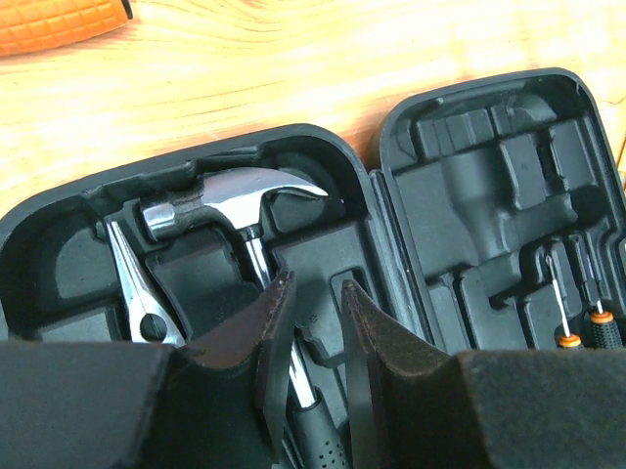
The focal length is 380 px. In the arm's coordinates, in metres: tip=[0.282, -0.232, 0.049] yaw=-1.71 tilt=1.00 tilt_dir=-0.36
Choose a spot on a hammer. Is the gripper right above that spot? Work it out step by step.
Hammer: pixel (227, 197)
Going straight down, the gripper lands at: (307, 284)
Error right in the picture: about -0.034 m
Error up in the picture: about 0.035 m
Picture right, in the arm's axes = (cos(yaw), sin(yaw)) = (cos(-1.71), sin(-1.71)) = (-0.139, -0.990)
Picture up, in the arm's axes = (-sin(yaw), cos(yaw)) = (0.990, -0.139)
Move = error right * picture right + error up * picture up = -0.034 * (-0.139, -0.990) + 0.035 * (0.990, -0.139) = (0.039, 0.029) m
New position = tip + move = (0.282, -0.232) + (0.039, 0.029) = (0.321, -0.203) m
Length of the move = sqrt(0.039^2 + 0.029^2) = 0.049 m
Lined up (within 0.02 m)? 0.049 >= 0.02, so no
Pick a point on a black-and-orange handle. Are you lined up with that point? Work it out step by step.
Black-and-orange handle: pixel (33, 24)
Going straight down, the gripper lands at: (307, 284)
Error right in the picture: about -0.106 m
Error up in the picture: about 0.092 m
Picture right, in the arm's axes = (cos(yaw), sin(yaw)) = (cos(-1.71), sin(-1.71)) = (-0.139, -0.990)
Picture up, in the arm's axes = (-sin(yaw), cos(yaw)) = (0.990, -0.139)
Move = error right * picture right + error up * picture up = -0.106 * (-0.139, -0.990) + 0.092 * (0.990, -0.139) = (0.106, 0.092) m
New position = tip + move = (0.282, -0.232) + (0.106, 0.092) = (0.388, -0.140) m
Length of the move = sqrt(0.106^2 + 0.092^2) = 0.140 m
Lined up (within 0.02 m)? 0.140 >= 0.02, so no
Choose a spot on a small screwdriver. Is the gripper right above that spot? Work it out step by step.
Small screwdriver: pixel (570, 341)
Going straight down, the gripper lands at: (307, 284)
Error right in the picture: about 0.157 m
Error up in the picture: about -0.031 m
Picture right, in the arm's axes = (cos(yaw), sin(yaw)) = (cos(-1.71), sin(-1.71)) = (-0.139, -0.990)
Picture up, in the arm's axes = (-sin(yaw), cos(yaw)) = (0.990, -0.139)
Move = error right * picture right + error up * picture up = 0.157 * (-0.139, -0.990) + (-0.031) * (0.990, -0.139) = (-0.053, -0.151) m
New position = tip + move = (0.282, -0.232) + (-0.053, -0.151) = (0.229, -0.383) m
Length of the move = sqrt((-0.053)^2 + (-0.151)^2) = 0.160 m
Lined up (within 0.02 m)? 0.160 >= 0.02, so no
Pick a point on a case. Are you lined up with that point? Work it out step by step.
Case: pixel (496, 176)
Going straight down, the gripper lands at: (307, 284)
Error right in the picture: about 0.110 m
Error up in the picture: about 0.060 m
Picture right, in the arm's axes = (cos(yaw), sin(yaw)) = (cos(-1.71), sin(-1.71)) = (-0.139, -0.990)
Picture up, in the arm's axes = (-sin(yaw), cos(yaw)) = (0.990, -0.139)
Move = error right * picture right + error up * picture up = 0.110 * (-0.139, -0.990) + 0.060 * (0.990, -0.139) = (0.044, -0.117) m
New position = tip + move = (0.282, -0.232) + (0.044, -0.117) = (0.326, -0.349) m
Length of the move = sqrt(0.044^2 + (-0.117)^2) = 0.125 m
Lined up (within 0.02 m)? 0.125 >= 0.02, so no
